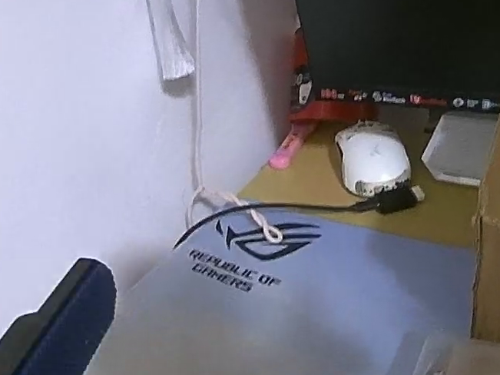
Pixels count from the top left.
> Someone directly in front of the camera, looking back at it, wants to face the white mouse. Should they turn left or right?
left
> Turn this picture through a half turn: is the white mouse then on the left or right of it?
left
